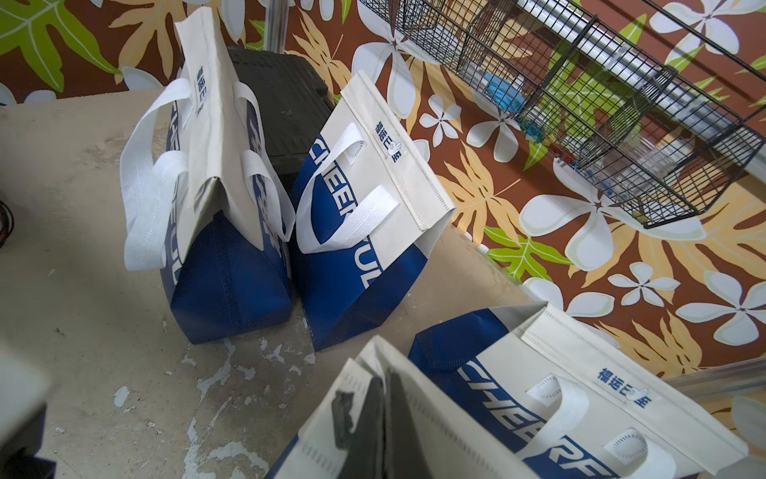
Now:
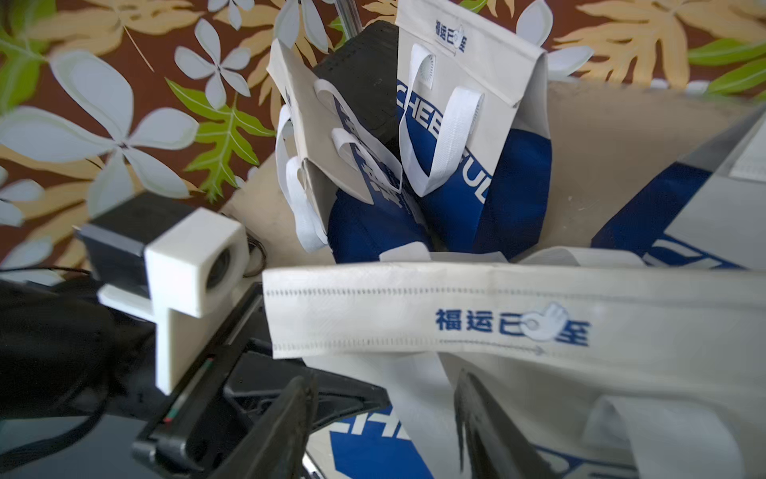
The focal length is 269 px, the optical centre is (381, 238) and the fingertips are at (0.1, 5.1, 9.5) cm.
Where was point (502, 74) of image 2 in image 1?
[421, 201]
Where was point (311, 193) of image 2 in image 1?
[196, 212]
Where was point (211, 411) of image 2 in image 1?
out of view
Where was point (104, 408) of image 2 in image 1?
out of view
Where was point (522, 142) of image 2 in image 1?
[410, 253]
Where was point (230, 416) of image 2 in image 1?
out of view
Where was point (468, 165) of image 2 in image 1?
[364, 249]
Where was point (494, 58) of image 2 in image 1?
[419, 186]
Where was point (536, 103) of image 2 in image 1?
[433, 234]
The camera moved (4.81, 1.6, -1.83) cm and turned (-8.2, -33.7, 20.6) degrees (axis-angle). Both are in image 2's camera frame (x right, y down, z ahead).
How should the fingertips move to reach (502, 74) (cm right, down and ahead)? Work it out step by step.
In image 1: (421, 201)
Lens distortion: small
Corrected for the turn = (421, 201) rotated by (8.2, 33.7, -20.6) degrees = (593, 90)
Disparity in x = 593 - 502 = 91 px
Pixels from centre = 593 - 381 = 212 px
Depth = (focal length · move right - pixels from centre · move ahead) / disparity = (269 · 4.81 - 212 · (-1.83)) / 91 = (1293.89 - (-387.96)) / 91 = 1681.85 / 91 = 18.5 cm
Right of the camera ≈ 8.4 cm
Down from the camera ≈ -10.6 cm
From the fingertips = (right, down, depth) - fingertips = (8.4, -10.6, 18.5) - (0.1, 5.1, 9.5) = (8.3, -15.7, 9.0) cm
If I closed now, would that point be between the fingertips? no
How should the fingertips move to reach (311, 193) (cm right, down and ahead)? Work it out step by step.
In image 1: (196, 212)
Lens distortion: small
Corrected for the turn = (196, 212) rotated by (8.2, 33.7, -20.6) degrees = (370, 211)
Disparity in x = 370 - 311 = 59 px
Pixels from centre = 370 - 381 = -11 px
Depth = (focal length · move right - pixels from centre · move ahead) / disparity = (269 · 4.81 - (-11) · (-1.83)) / 59 = (1293.89 - 20.13) / 59 = 1273.76 / 59 = 21.6 cm
Right of the camera ≈ -5.6 cm
Down from the camera ≈ -3.4 cm
From the fingertips = (right, down, depth) - fingertips = (-5.6, -3.4, 21.6) - (0.1, 5.1, 9.5) = (-5.7, -8.5, 12.1) cm
If I closed now, would that point be between the fingertips? no
